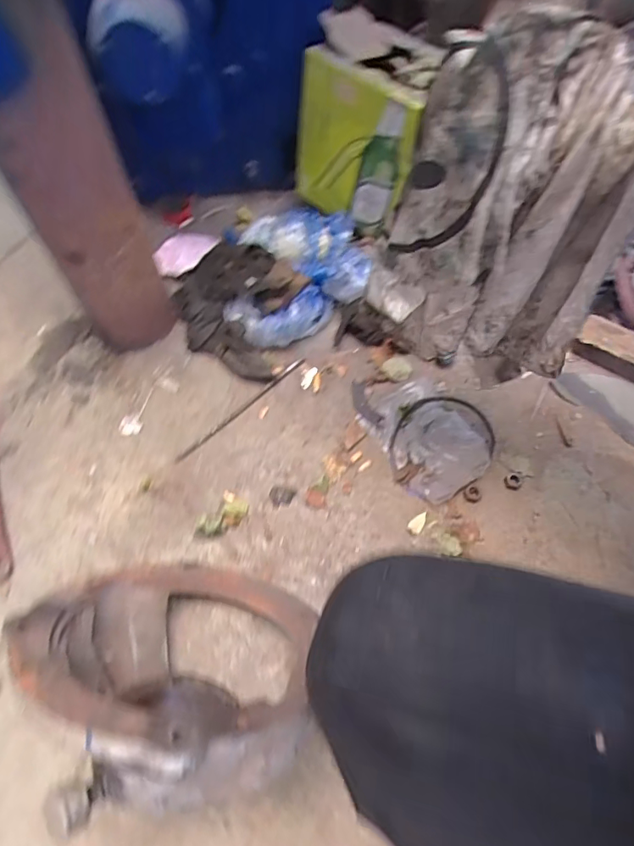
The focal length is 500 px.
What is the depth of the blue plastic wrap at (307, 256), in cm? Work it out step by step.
Opposite edges: (349, 217), (249, 342)
Physical size ≈ 31.0 cm
Size in the image = sqrt((349 - 249)^2 + (342 - 217)^2) = 160 px
Distance from the camera = focal length * physical size / size in the image = 500 * 31.0 / 160 = 96.9 cm
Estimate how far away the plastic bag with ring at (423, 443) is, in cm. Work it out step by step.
Opposite edges: (360, 422), (489, 422)
Physical size ≈ 21.6 cm
Size in the image = 489 - 360 = 129 px
Distance from the camera = focal length * physical size / size in the image = 500 * 21.6 / 129 = 83.7 cm
